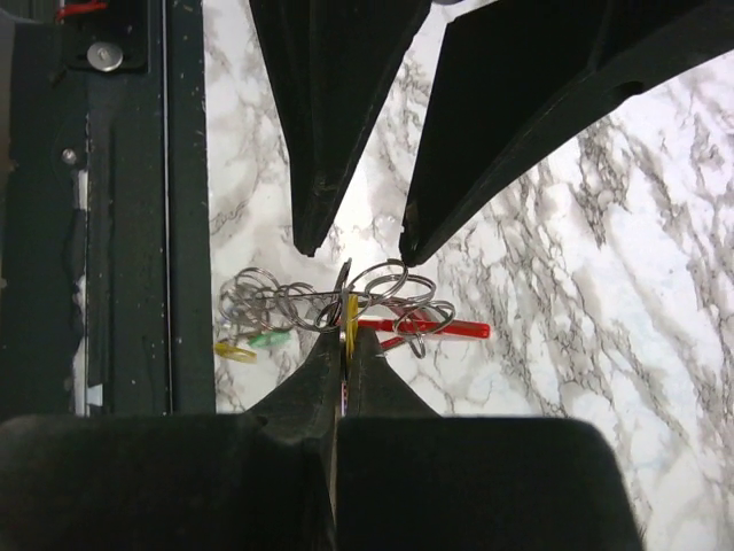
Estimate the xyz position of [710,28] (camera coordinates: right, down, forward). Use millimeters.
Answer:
(58, -43, 76)

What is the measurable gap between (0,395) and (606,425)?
0.508 metres

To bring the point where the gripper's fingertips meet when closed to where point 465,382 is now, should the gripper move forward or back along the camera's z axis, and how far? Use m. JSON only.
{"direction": "forward", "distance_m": 0.252}

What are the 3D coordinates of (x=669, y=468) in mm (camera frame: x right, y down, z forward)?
(277, 177, 412)

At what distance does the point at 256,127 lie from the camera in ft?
1.389

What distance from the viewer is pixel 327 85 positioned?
0.292 ft

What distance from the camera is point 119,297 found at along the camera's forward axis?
0.372 meters

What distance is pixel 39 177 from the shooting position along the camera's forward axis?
1.250ft

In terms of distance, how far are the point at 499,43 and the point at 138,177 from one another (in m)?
0.373

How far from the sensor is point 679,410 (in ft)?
1.399

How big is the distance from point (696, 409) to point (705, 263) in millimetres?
152

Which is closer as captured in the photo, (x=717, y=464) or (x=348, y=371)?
(x=348, y=371)

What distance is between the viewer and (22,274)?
14.26 inches

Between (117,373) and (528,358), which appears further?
(528,358)

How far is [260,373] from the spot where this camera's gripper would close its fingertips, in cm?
25.0

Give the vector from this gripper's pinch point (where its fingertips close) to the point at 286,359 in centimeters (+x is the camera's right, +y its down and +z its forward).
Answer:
(-6.5, 5.0, 23.2)

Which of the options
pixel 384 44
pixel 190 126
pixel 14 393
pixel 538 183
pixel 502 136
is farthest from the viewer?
pixel 538 183

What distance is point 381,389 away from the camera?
9.2 cm

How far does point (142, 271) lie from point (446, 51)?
0.333 m

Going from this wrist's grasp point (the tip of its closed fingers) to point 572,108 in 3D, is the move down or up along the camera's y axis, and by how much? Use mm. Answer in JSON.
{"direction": "up", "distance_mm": 57}

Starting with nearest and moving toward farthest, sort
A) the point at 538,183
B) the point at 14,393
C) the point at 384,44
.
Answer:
1. the point at 384,44
2. the point at 14,393
3. the point at 538,183

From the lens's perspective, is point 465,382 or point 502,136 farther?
point 465,382

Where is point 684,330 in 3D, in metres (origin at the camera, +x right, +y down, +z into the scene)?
(0.315, 0.052, 0.446)

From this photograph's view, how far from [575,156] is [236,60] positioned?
1.174 ft

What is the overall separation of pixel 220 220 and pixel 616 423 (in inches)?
16.00

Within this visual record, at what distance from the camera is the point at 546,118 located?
0.325 ft

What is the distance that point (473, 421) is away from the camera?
0.033 meters
